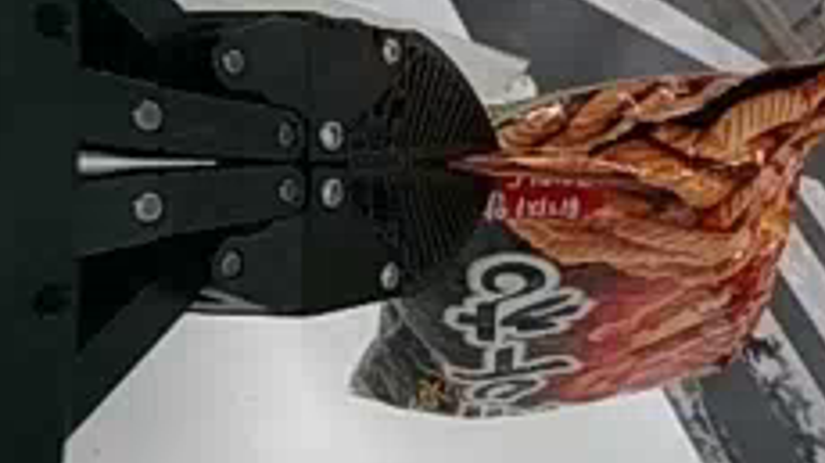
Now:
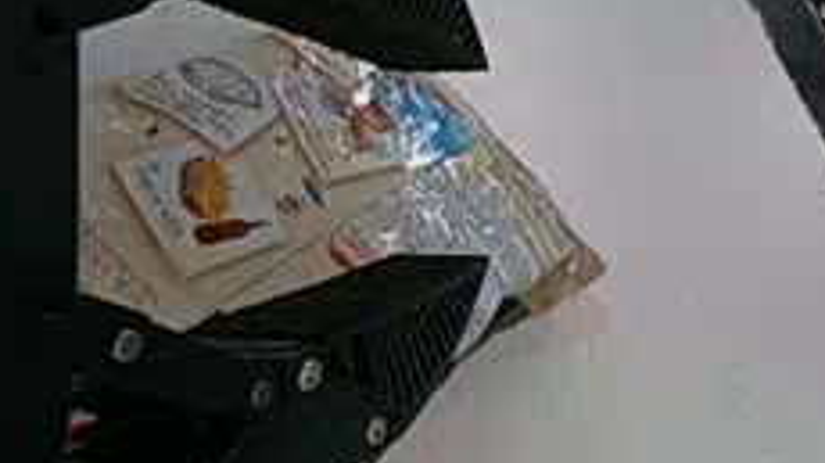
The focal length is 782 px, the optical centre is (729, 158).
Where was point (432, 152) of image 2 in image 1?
out of view
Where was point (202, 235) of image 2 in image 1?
out of view
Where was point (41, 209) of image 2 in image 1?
on the gripper
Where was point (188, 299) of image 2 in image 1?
out of view
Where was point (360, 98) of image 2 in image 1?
out of view
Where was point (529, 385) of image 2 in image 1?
out of view
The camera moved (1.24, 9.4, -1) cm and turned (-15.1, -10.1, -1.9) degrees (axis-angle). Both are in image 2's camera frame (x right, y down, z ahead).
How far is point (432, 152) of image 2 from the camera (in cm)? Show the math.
Same point in image 1: out of view, so can't triangulate
Depth ≈ 30.0 cm
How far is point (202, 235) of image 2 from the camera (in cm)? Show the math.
Same point in image 1: out of view, so can't triangulate
Depth ≈ 22.8 cm
